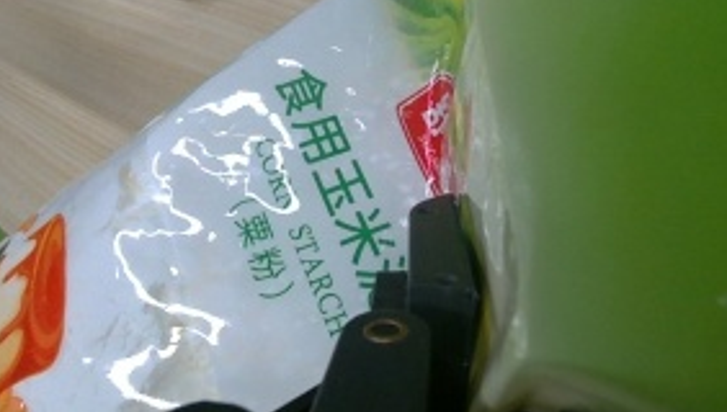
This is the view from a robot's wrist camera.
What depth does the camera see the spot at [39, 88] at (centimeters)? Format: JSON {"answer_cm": 25.4}
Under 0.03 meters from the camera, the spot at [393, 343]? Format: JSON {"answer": false}
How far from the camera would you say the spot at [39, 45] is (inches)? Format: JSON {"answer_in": 10.4}
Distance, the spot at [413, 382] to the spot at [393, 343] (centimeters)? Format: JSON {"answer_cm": 0.8}
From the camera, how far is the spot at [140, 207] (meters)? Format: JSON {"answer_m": 0.103}
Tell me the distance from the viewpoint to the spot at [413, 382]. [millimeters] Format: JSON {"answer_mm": 62}
